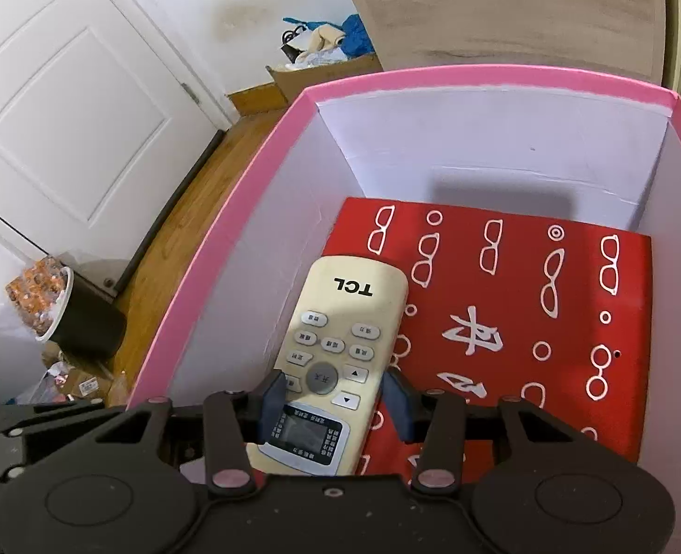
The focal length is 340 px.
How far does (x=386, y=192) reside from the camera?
230 mm

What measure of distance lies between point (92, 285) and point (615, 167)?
3.951 ft

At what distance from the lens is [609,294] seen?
0.145m

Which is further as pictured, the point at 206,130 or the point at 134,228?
the point at 206,130

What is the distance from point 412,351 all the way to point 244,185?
0.116 m

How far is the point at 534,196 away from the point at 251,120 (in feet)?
4.111

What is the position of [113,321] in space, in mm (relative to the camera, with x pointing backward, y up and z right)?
(-845, -118, -661)

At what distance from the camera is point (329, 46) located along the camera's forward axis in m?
0.709

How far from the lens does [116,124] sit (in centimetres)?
86.7

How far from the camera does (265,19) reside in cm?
82.6

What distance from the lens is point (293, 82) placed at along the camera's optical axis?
0.739m

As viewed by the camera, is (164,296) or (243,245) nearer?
(243,245)

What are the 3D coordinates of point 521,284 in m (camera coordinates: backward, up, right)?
(-0.168, -0.002, 0.097)

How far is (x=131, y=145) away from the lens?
93.3 centimetres

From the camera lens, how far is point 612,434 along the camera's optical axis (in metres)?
0.120

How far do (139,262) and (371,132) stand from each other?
1090 mm

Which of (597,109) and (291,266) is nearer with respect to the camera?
(597,109)
